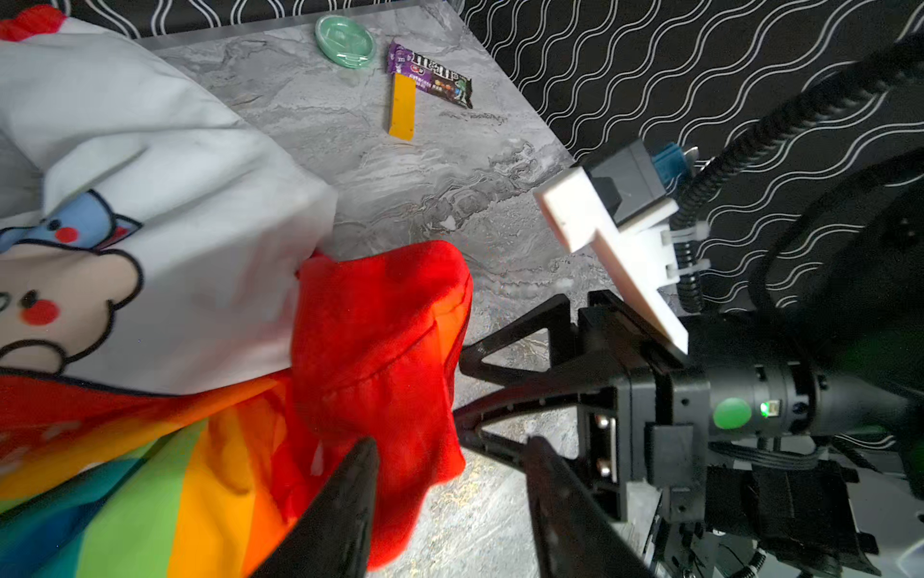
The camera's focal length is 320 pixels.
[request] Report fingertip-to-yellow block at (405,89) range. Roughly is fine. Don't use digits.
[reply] Forty-four centimetres.
